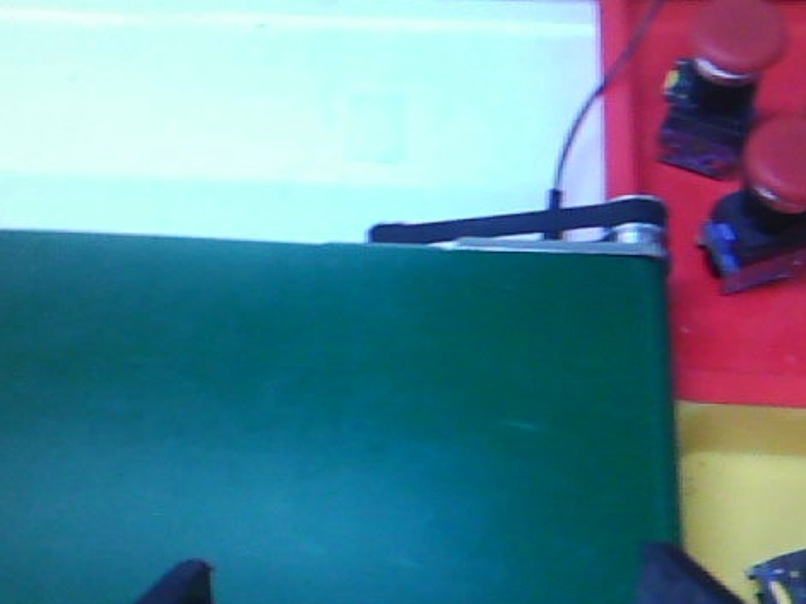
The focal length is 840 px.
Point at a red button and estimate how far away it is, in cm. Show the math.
Pixel: (738, 35)
Endpoints: (692, 35), (786, 35)
Span in pixels = 786 - 692 = 94 px
Physical span: about 3.6 cm
Distance from the camera = focal length * physical span / span in pixels = 840 * 3.6 / 94 = 32.2 cm
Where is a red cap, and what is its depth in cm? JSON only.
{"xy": [794, 158], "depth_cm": 31.7}
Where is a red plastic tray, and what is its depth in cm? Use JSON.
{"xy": [760, 346], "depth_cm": 37.1}
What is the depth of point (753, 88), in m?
0.354
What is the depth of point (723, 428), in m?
0.343
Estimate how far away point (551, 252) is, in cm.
31.3
